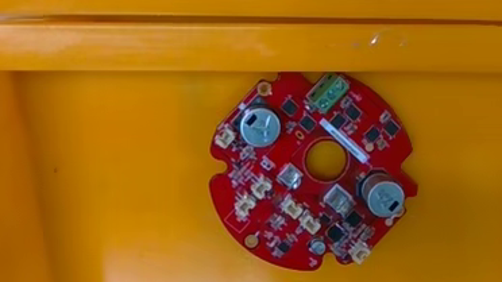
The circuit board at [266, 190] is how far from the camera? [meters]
0.238 m.
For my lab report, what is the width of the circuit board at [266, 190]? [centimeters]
Around 9.2 cm across.
